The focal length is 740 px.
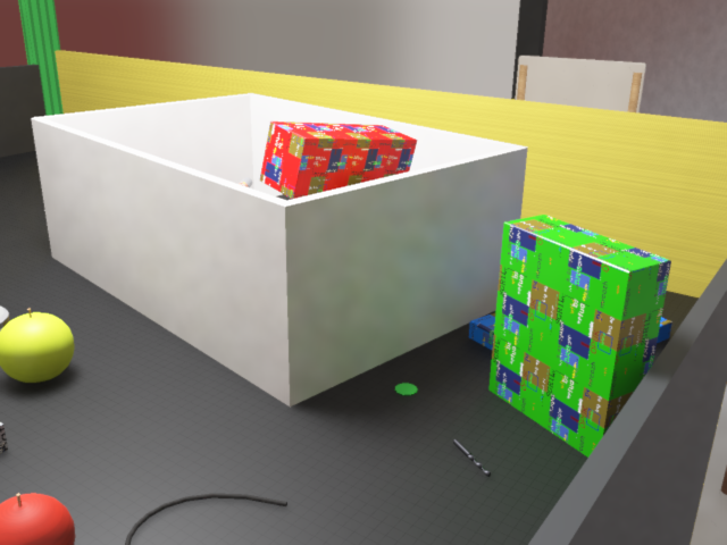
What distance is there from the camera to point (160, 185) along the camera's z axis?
85.9 centimetres

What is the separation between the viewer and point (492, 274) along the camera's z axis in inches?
38.62

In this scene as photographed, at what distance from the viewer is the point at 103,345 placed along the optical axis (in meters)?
0.898

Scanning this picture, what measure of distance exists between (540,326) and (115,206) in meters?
0.567

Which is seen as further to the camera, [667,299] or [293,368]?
[667,299]

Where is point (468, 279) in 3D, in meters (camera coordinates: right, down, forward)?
(0.135, 0.009, 0.945)

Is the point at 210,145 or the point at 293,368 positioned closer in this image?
the point at 293,368

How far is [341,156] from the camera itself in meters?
0.882

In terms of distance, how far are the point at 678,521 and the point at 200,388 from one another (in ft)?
2.118

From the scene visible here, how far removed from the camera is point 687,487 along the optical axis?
967mm

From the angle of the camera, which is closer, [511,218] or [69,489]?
[69,489]

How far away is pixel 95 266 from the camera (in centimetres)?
105.6

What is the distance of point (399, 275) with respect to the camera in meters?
0.844

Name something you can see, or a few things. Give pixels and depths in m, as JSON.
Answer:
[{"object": "box", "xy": [332, 156], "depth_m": 0.872}]

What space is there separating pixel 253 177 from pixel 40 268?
427 mm

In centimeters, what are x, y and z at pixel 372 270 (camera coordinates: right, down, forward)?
(0.9, -0.2, 80.9)

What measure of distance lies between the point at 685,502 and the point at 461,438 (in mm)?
445

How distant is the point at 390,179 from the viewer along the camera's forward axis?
2.596 feet
